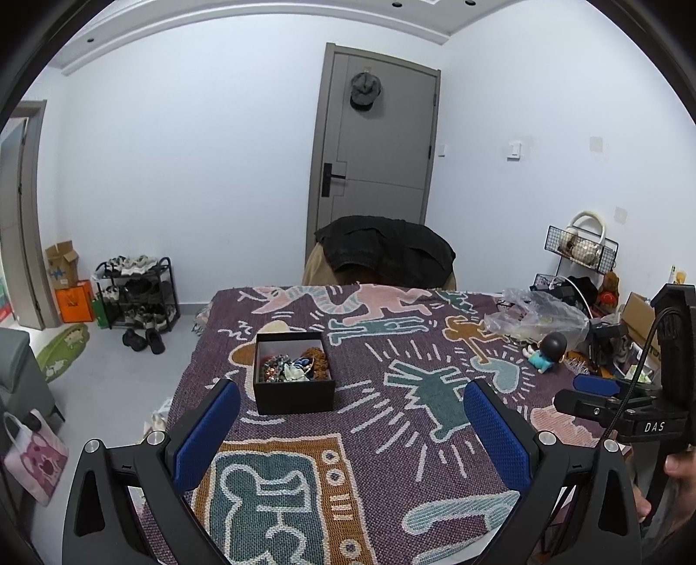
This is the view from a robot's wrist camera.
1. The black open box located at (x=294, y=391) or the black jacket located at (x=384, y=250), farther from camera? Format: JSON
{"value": "black jacket"}
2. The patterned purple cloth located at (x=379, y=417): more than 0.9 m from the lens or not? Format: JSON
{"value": false}
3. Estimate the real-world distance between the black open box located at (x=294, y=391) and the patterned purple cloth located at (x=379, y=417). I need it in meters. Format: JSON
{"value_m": 0.12}
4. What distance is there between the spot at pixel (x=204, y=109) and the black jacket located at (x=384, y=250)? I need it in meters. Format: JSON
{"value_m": 1.58}
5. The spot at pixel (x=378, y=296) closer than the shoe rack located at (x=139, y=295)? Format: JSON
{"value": true}
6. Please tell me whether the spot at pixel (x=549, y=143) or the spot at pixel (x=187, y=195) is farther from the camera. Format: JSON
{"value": "spot at pixel (x=187, y=195)"}
